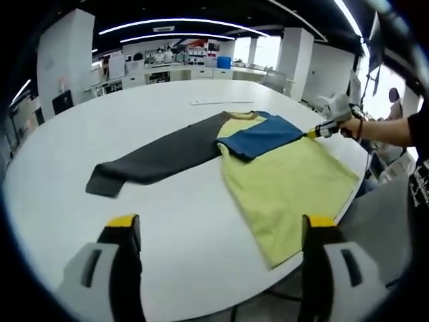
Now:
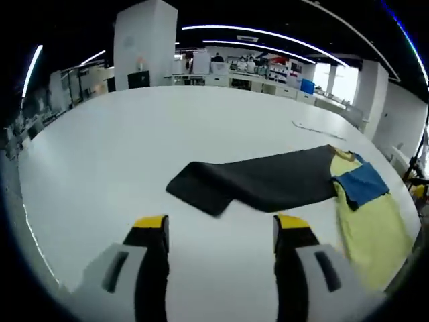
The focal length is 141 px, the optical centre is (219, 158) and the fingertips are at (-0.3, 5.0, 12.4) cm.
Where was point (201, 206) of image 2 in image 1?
[104, 193]
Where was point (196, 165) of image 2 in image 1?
[100, 166]
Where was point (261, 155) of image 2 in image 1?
[151, 140]
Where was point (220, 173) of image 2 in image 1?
[113, 166]
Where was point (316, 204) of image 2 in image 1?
[197, 167]
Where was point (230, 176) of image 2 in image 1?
[120, 166]
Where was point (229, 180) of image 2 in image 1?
[117, 170]
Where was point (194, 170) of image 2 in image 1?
[99, 170]
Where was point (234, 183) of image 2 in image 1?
[121, 171]
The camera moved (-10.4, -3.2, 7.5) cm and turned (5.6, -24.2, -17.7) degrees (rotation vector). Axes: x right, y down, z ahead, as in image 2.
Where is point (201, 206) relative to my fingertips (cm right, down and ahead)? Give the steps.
In image 1: (104, 193)
Lens distortion: too large to triangulate
Depth ≈ 18.2 cm
Right of the camera ≈ -2.5 cm
Down from the camera ≈ 6.5 cm
Offset = (right, down, depth) - fingertips = (-2.5, 6.5, 18.2) - (-0.3, 5.0, 12.4) = (-2.2, 1.5, 5.8) cm
If I closed now, would that point be between the fingertips? no
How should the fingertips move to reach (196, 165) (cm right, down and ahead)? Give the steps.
In image 1: (100, 166)
Lens distortion: too large to triangulate
Depth ≈ 23.9 cm
Right of the camera = (x - centre x) * depth / focal length = (196 - 219) * 23.9 / 141 = -3.9 cm
Down from the camera = (y - centre y) * depth / focal length = (165 - 158) * 23.9 / 141 = 1.2 cm
Offset = (right, down, depth) - fingertips = (-3.9, 1.2, 23.9) - (-0.3, 5.0, 12.4) = (-3.6, -3.8, 11.5) cm
If I closed now, would that point be between the fingertips? no
